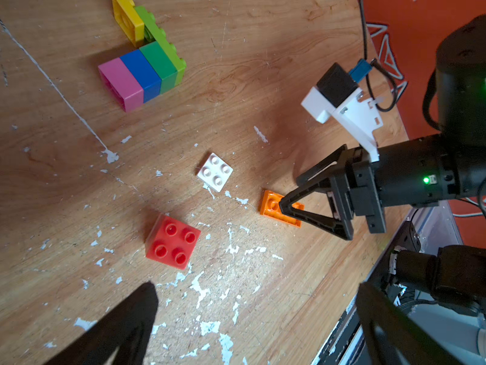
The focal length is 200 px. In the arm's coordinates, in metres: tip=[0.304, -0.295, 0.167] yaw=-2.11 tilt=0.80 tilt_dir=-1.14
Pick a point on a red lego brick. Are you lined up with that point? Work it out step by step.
Red lego brick: pixel (172, 242)
Going straight down, the gripper lands at: (187, 247)
Error right in the picture: about -0.024 m
Error up in the picture: about 0.013 m
Picture right, in the arm's axes = (cos(yaw), sin(yaw)) = (cos(-2.11), sin(-2.11)) = (-0.513, -0.858)
Picture up, in the arm's axes = (-sin(yaw), cos(yaw)) = (0.858, -0.513)
Move = error right * picture right + error up * picture up = -0.024 * (-0.513, -0.858) + 0.013 * (0.858, -0.513) = (0.023, 0.014) m
New position = tip + move = (0.304, -0.295) + (0.023, 0.014) = (0.327, -0.281) m
Distance to move = sqrt(0.023^2 + 0.014^2) = 0.027 m
Lined up (within 0.02 m)? 0.027 >= 0.02, so no
